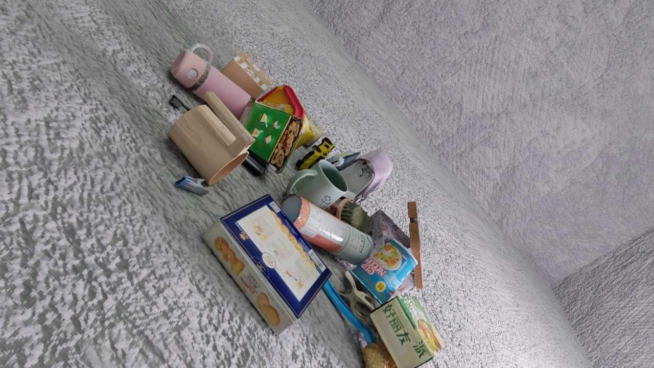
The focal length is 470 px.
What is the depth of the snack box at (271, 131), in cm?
91.7
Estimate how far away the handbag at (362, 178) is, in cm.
114.2
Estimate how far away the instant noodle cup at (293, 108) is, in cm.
106.4
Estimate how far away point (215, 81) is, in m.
0.899
